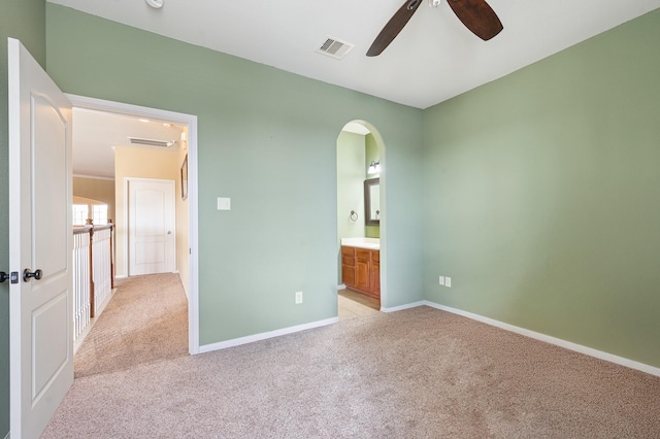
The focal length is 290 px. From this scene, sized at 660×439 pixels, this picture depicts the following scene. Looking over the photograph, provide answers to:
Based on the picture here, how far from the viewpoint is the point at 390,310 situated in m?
3.64

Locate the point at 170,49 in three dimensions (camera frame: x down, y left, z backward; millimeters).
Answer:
(-1456, 1368, -2449)

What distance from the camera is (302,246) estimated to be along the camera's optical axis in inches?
121

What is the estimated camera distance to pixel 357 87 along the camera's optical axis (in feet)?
10.9

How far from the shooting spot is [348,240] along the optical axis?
4867 millimetres

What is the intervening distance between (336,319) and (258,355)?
1054mm

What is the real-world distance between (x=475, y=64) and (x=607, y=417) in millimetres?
2974

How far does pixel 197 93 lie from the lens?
8.37ft

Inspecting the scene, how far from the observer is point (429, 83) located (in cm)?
328

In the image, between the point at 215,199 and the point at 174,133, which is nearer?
the point at 215,199

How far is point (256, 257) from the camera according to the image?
9.20 feet

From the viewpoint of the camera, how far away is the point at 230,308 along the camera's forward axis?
8.74 feet

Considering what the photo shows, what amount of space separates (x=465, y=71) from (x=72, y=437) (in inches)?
165

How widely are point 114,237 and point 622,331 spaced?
7.66m

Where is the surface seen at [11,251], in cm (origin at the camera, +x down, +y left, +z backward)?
(15, 146, -131)

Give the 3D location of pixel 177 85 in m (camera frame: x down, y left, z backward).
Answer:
(-1.17, 1.32, -2.47)

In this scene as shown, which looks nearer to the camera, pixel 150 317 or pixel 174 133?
pixel 150 317

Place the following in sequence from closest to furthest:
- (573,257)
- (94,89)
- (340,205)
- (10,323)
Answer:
1. (10,323)
2. (94,89)
3. (573,257)
4. (340,205)

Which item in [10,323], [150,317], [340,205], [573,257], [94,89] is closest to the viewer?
[10,323]

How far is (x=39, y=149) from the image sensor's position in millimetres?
1555

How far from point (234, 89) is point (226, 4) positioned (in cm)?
73

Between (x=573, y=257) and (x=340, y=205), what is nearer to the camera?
(x=573, y=257)

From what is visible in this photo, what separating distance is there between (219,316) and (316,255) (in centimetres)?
113
